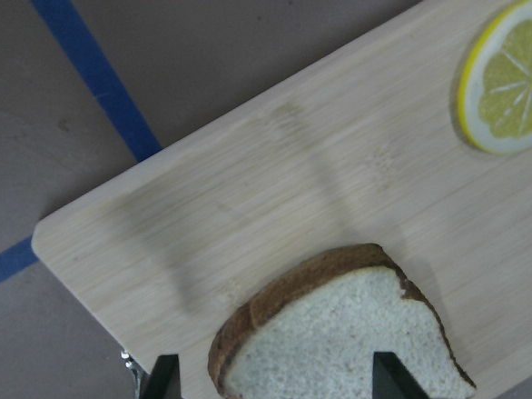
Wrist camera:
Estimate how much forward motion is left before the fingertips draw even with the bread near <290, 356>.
0.8 in
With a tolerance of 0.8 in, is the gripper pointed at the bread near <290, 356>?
yes
